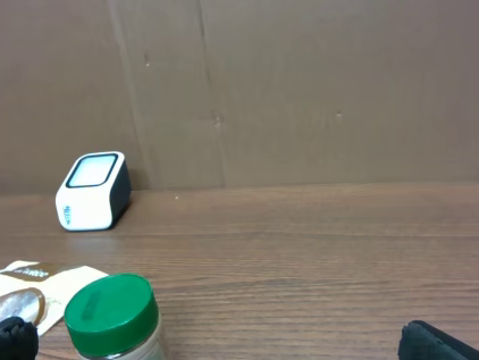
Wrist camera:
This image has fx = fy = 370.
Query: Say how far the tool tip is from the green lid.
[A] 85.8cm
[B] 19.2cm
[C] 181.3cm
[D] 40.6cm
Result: B
